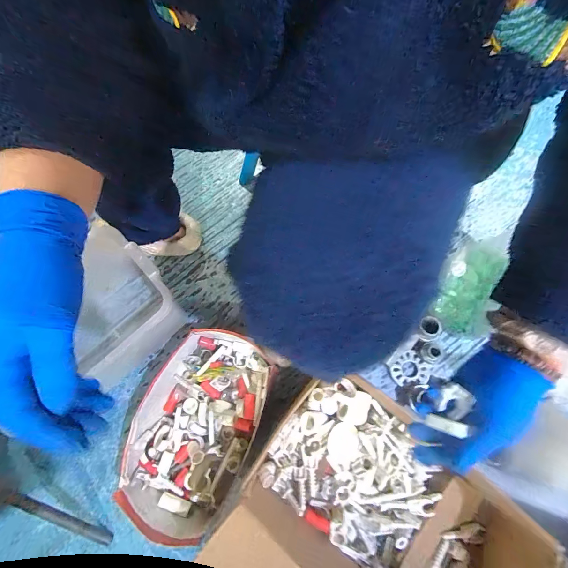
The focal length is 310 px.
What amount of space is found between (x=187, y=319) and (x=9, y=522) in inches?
20.46

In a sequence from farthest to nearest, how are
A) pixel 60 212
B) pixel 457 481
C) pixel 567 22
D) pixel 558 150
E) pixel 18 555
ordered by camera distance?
pixel 18 555
pixel 457 481
pixel 558 150
pixel 60 212
pixel 567 22

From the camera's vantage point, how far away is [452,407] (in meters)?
0.316

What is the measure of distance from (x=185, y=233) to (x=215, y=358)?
29.6cm

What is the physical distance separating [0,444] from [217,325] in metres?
0.538

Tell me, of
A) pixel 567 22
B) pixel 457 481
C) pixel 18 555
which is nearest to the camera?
pixel 567 22

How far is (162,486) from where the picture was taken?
22.89 inches

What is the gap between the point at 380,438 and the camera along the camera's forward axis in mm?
530

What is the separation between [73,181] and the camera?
0.755 feet

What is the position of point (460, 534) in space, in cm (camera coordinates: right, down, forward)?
(29.4, 41.7, 51.0)

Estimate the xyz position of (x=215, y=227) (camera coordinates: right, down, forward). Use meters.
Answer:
(-0.169, -0.139, 0.756)

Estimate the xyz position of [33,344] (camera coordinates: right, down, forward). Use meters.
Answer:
(-0.147, 0.035, 0.179)

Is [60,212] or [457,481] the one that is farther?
[457,481]

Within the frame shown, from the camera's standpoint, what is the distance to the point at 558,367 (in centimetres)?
25.6

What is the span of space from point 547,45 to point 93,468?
84.1 centimetres

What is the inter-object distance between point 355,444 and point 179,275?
20.35 inches

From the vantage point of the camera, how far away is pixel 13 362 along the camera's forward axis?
0.177 meters

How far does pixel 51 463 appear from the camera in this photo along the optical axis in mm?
646

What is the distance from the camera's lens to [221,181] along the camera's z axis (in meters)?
0.800

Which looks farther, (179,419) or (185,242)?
(185,242)

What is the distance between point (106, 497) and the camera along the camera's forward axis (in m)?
0.614

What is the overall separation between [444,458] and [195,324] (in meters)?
0.536
